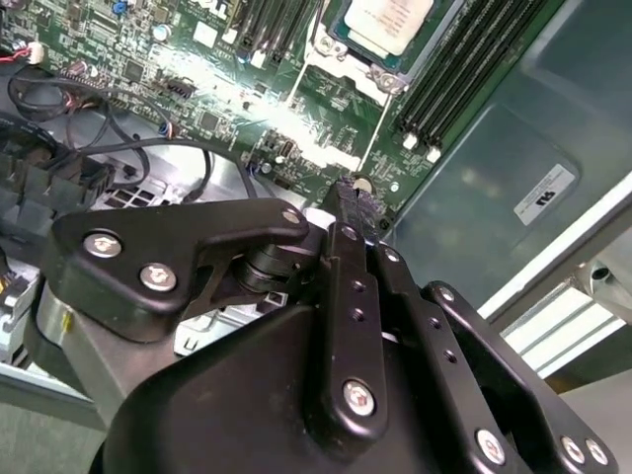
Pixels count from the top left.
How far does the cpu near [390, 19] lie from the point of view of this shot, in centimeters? Close to 23.6 cm.
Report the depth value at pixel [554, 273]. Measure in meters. About 0.162 m.
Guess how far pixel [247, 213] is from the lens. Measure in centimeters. Its depth is about 10.3 cm.
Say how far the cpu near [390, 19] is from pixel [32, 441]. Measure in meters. Around 3.186 m.
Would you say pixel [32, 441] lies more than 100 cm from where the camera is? yes
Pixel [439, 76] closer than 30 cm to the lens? yes
